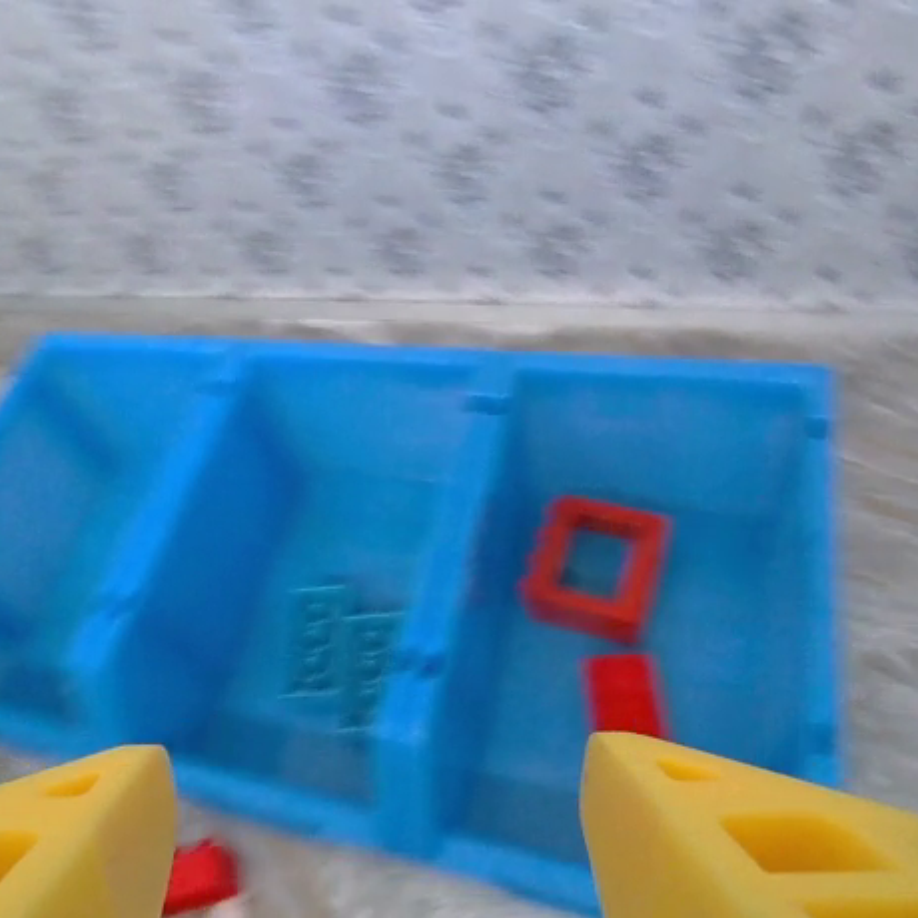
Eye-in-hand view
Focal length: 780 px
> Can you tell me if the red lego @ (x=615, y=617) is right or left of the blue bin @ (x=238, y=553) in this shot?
right
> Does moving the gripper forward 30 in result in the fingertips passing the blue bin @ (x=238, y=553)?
Yes
